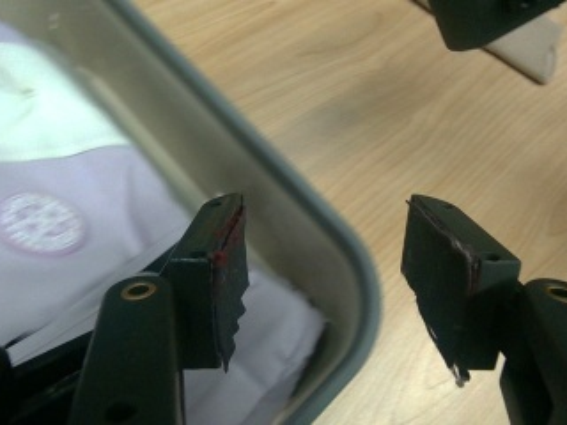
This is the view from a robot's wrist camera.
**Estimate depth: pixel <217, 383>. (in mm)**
I'd estimate 141 mm.

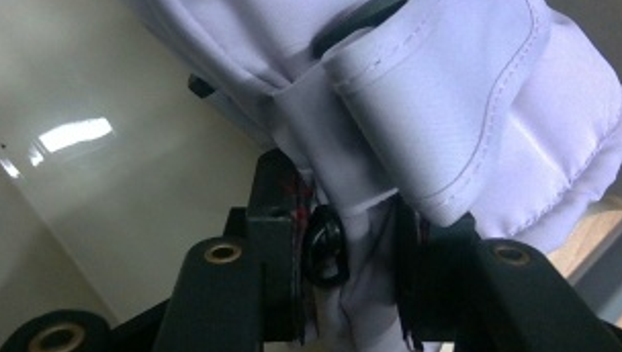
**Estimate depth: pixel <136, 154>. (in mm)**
I'd estimate 155 mm.

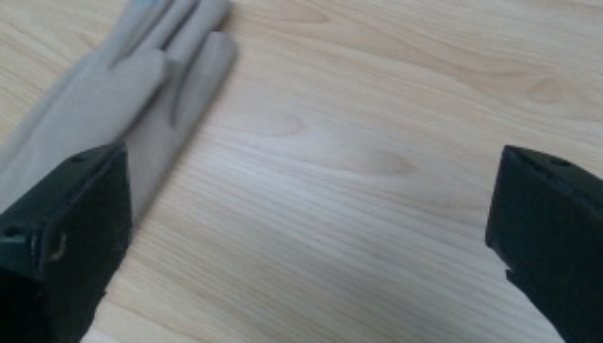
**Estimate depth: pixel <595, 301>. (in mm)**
I'd estimate 74 mm.

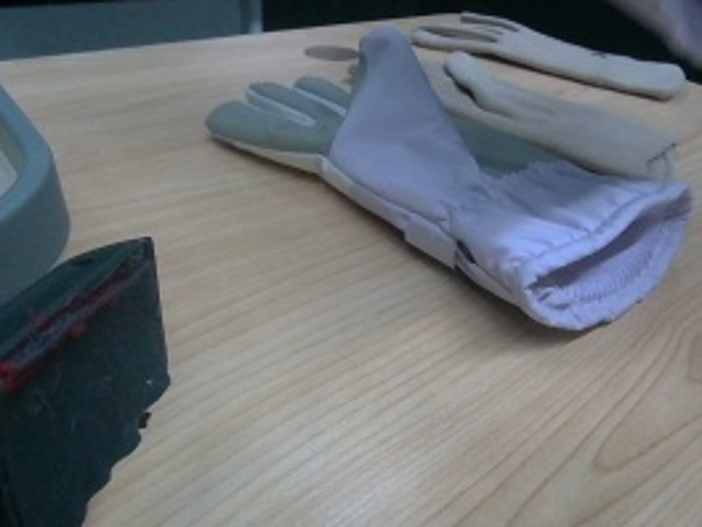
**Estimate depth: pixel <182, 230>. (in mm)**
I'd estimate 258 mm.

